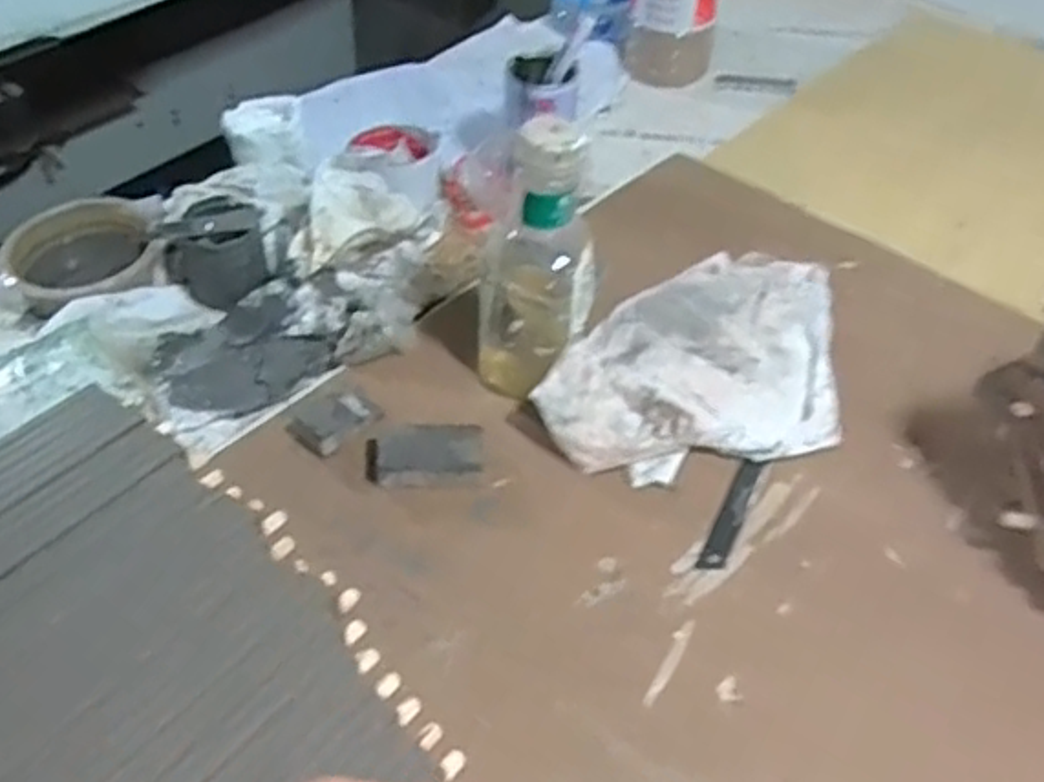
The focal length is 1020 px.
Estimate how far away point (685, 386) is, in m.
0.676
